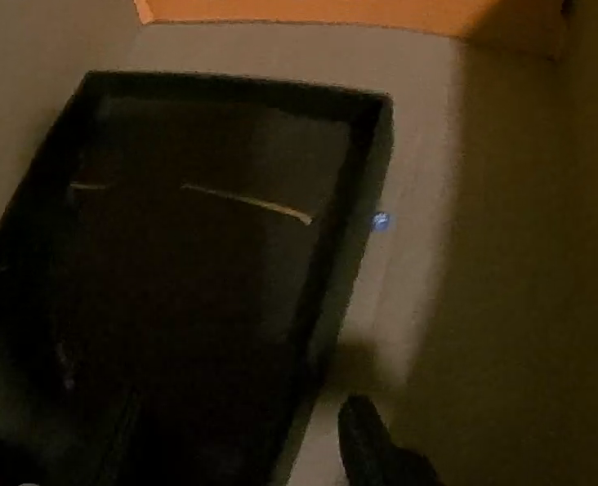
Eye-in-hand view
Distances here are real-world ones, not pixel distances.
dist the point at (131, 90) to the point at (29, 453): 0.160 m
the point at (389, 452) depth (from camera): 0.089 m
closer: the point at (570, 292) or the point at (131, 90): the point at (570, 292)
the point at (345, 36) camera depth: 0.239 m
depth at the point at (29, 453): 0.151 m
